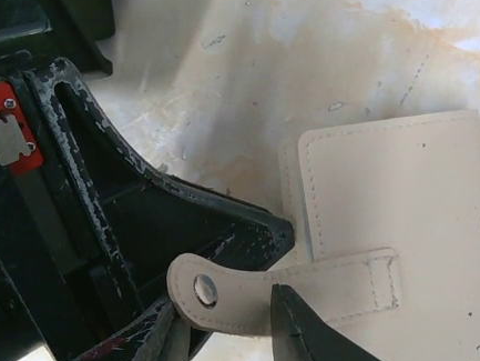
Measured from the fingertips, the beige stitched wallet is six centimetres away.
